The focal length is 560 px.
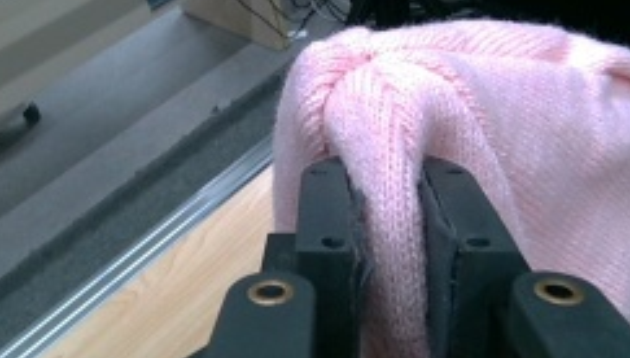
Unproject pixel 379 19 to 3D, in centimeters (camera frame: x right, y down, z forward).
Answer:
(19.0, -46.8, 164.1)

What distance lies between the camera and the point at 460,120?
0.361 feet

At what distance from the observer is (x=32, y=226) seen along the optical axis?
1.482m

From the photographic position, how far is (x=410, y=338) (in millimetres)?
90

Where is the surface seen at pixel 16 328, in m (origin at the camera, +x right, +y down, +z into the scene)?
(-0.672, 0.336, 1.278)

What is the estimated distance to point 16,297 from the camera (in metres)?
1.338

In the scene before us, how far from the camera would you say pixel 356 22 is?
5.164ft

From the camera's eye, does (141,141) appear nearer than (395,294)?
No

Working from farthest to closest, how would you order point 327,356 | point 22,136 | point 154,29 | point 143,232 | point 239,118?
point 154,29, point 22,136, point 239,118, point 143,232, point 327,356

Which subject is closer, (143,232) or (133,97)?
(143,232)

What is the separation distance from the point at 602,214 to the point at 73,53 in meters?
1.434

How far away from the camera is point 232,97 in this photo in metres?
1.707

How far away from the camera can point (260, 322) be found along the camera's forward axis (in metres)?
0.065

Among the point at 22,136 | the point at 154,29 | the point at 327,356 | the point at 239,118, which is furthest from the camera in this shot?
the point at 154,29

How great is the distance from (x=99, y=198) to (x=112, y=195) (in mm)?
37

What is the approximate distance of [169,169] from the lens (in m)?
1.533

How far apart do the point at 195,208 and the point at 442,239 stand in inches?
54.16

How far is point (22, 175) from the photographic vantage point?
164.0 cm

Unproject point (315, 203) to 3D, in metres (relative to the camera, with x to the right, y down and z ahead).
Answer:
(0.000, 0.004, 0.089)

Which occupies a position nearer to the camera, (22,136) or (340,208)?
(340,208)

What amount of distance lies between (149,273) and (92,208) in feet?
3.379

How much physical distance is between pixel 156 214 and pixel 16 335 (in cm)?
40.9

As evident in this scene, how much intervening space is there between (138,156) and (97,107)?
1.072 ft
